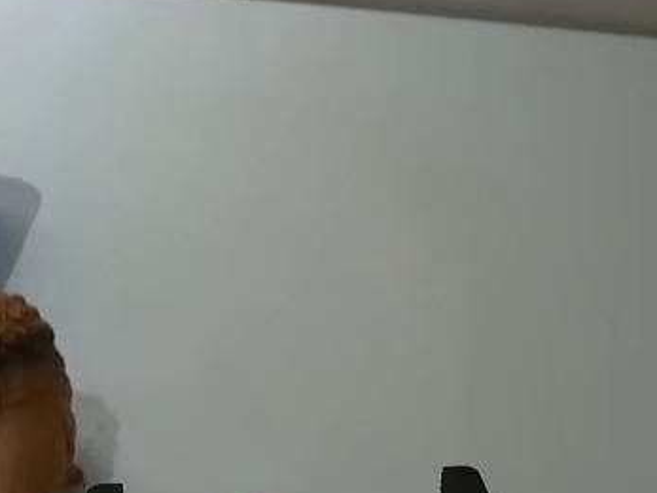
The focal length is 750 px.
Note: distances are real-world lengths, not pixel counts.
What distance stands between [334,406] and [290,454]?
2.6 cm

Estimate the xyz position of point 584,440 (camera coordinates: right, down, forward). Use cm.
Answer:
(9.3, 7.1, 27.6)

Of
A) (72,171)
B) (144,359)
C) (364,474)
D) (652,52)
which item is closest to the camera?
(364,474)

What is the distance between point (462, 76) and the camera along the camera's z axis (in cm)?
41.2

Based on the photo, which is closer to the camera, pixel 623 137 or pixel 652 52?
pixel 623 137

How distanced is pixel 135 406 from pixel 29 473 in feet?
0.247

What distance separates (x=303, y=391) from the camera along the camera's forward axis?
0.912 feet

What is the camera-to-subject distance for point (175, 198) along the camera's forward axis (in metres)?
0.337

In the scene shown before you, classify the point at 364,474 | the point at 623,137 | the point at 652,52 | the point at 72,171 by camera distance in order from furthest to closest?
1. the point at 652,52
2. the point at 623,137
3. the point at 72,171
4. the point at 364,474

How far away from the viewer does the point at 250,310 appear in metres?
0.301

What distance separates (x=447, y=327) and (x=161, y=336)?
115 millimetres

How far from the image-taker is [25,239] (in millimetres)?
313

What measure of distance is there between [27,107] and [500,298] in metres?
0.247

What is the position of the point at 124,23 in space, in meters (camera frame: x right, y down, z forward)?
(-0.116, -0.125, 0.423)

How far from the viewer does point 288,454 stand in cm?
25.9

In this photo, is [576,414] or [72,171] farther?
[72,171]

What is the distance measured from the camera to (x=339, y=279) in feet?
1.035

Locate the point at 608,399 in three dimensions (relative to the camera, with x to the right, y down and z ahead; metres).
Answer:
(0.106, 0.058, 0.289)

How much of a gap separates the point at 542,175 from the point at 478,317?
0.313 ft

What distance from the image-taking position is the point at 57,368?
0.210 meters

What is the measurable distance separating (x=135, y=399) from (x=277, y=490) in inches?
2.48

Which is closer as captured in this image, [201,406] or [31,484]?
[31,484]

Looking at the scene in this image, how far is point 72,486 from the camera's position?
241mm
